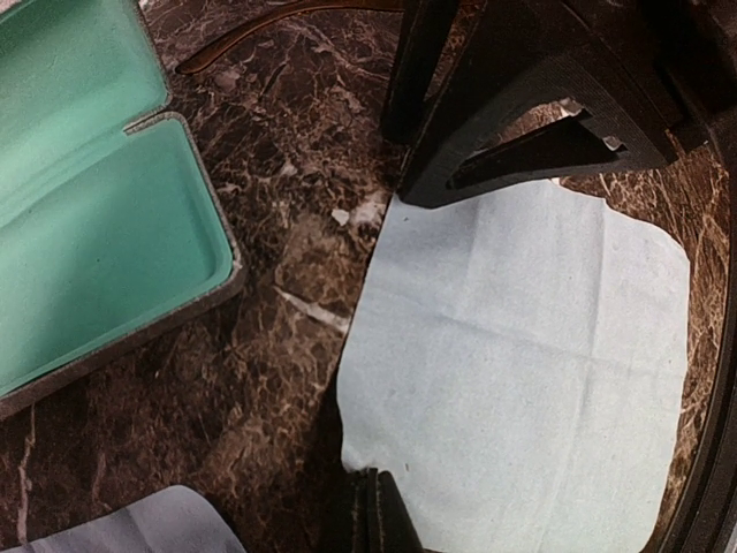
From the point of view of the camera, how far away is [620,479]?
0.108 meters

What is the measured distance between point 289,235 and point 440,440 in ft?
0.256

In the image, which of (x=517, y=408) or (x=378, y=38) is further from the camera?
(x=378, y=38)

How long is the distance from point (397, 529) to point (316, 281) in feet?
0.248

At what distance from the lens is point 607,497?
106mm

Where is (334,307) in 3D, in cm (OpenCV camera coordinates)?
(-0.7, 0.9, 11.9)

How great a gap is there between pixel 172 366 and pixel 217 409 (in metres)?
0.019

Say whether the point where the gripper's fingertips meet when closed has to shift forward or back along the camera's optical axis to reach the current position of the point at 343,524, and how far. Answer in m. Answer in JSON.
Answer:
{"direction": "back", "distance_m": 0.026}

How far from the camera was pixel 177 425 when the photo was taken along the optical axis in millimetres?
106

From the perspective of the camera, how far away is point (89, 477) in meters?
0.098

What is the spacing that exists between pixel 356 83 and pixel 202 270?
0.297 feet

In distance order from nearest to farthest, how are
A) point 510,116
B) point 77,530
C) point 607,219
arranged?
point 510,116, point 77,530, point 607,219

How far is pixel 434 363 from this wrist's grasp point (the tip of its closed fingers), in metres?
0.042

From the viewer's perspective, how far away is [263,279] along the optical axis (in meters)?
0.119

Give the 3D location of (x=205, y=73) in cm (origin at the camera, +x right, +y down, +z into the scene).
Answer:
(-6.2, -8.4, 13.8)

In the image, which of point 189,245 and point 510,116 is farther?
point 189,245

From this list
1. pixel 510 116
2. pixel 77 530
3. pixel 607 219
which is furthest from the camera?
pixel 607 219

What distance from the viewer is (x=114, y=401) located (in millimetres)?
106

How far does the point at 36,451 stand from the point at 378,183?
155 mm

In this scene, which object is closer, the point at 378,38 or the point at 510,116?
the point at 510,116

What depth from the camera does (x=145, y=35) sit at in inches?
3.14

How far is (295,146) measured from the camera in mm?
132

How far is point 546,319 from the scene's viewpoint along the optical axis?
0.121 meters

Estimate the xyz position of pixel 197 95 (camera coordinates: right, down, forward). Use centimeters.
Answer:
(-6.3, -7.2, 13.5)

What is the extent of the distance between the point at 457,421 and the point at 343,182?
84 mm

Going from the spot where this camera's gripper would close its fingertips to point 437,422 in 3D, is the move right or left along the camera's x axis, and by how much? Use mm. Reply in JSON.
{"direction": "right", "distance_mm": 21}

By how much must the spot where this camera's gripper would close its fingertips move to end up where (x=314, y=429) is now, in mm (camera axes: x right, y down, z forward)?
(-15, -10, 17)
